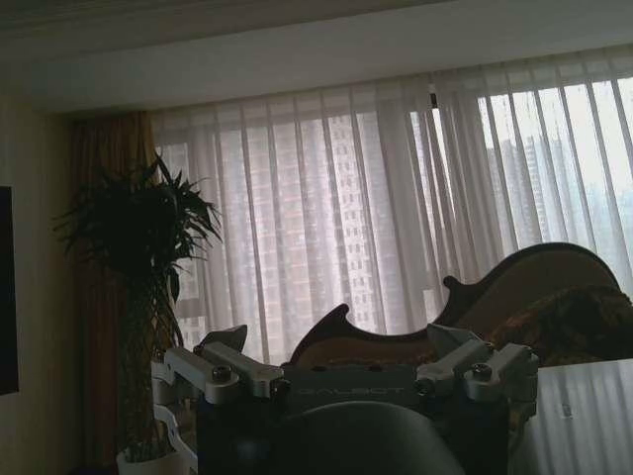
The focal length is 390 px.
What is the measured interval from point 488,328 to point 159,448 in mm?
1641

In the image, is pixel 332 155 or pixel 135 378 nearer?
pixel 135 378

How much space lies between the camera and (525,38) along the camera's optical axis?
7.294ft

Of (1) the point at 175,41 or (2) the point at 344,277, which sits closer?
(1) the point at 175,41

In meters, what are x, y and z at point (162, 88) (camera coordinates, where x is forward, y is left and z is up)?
(2.322, 0.930, 0.920)

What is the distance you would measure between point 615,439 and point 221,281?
2388mm

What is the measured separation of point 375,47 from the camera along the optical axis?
2133 millimetres

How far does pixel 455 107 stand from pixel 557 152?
74.6 centimetres

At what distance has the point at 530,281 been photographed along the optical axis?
1881 millimetres

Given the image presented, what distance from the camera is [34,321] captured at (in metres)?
2.150

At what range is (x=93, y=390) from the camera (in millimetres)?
2376

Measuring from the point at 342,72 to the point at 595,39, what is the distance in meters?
1.556

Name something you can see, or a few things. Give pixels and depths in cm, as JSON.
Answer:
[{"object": "curtain", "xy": [325, 218], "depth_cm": 261.2}]

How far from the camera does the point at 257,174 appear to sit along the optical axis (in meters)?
2.666

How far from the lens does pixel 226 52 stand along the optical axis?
6.589 feet

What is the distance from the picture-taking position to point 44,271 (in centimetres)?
225.1

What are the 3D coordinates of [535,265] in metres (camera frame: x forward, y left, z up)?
(1.907, -1.074, -0.117)
